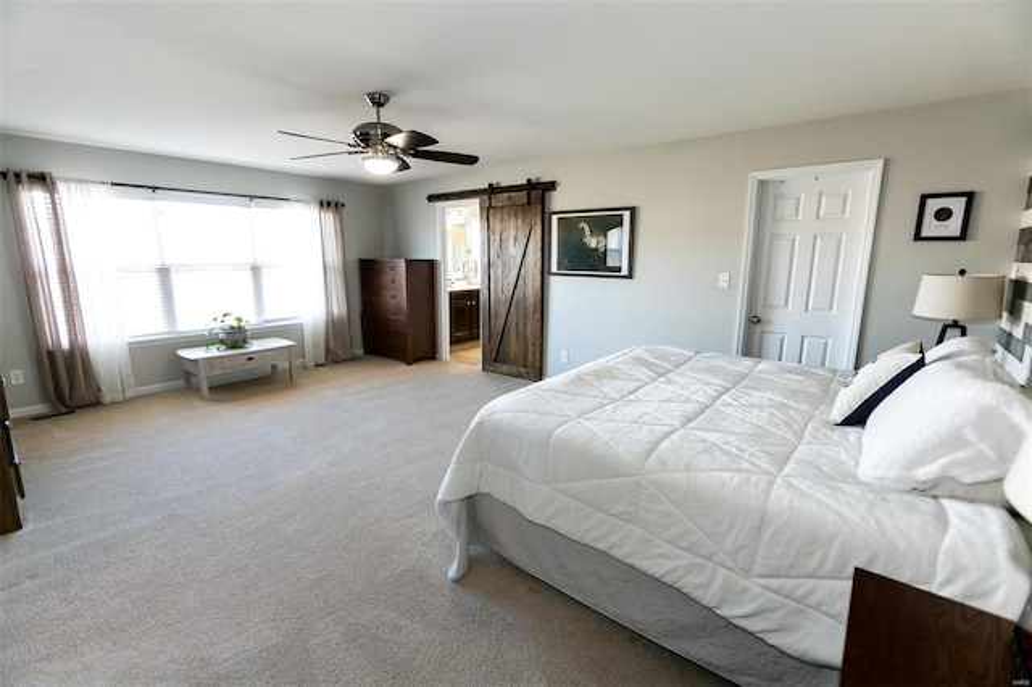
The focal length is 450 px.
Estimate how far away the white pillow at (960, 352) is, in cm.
194.2
